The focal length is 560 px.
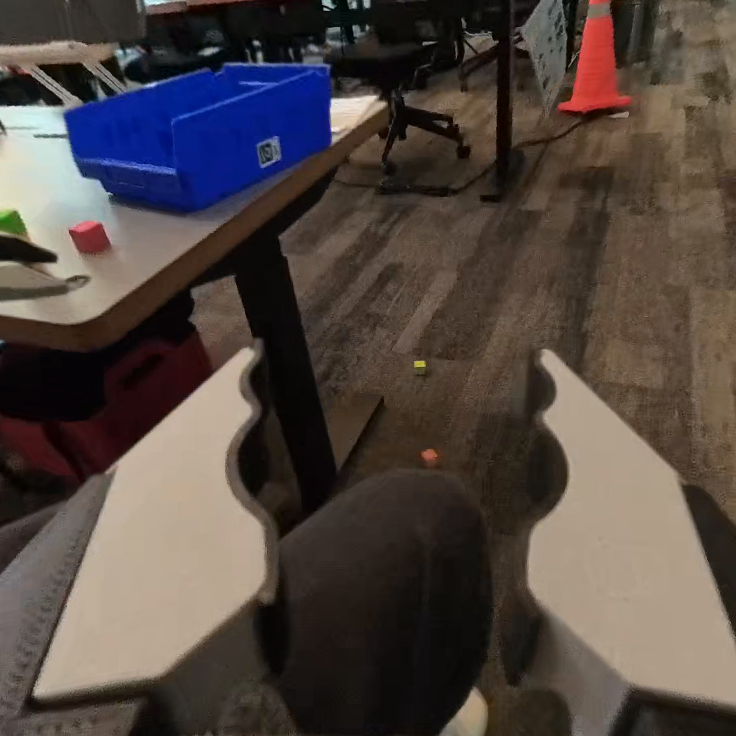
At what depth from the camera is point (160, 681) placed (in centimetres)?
6.1

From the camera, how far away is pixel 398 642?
0.290 m

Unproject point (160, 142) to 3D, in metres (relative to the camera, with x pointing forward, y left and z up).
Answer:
(0.843, 0.292, 0.318)

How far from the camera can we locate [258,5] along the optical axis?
87.88 inches

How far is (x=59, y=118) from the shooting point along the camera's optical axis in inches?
48.93

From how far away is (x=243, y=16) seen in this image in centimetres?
224.8

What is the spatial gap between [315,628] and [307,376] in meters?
0.739

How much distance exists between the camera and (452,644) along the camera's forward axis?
326 mm

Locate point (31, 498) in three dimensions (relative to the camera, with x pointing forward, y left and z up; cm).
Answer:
(128.2, 74.2, -29.5)

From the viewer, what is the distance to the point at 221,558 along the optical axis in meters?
0.076

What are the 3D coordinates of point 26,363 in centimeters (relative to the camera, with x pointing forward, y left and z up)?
(127.6, 73.7, 0.4)

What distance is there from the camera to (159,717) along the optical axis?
0.061m

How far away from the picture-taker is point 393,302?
5.769 feet
